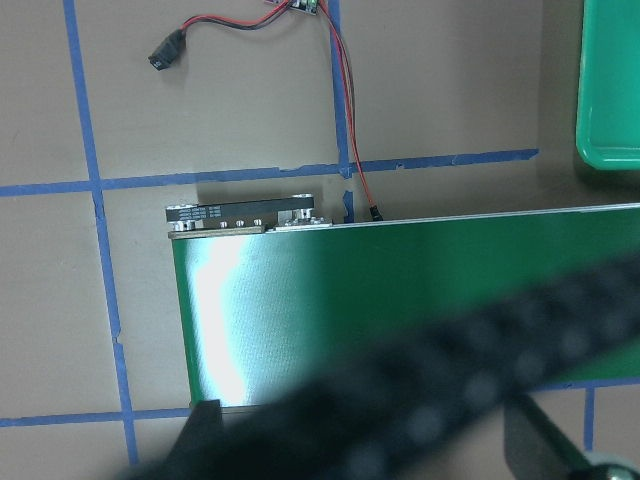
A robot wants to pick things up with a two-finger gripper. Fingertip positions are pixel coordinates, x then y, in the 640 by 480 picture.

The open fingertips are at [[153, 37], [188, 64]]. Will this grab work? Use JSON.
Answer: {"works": true}

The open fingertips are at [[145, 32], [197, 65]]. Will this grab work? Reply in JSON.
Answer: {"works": true}

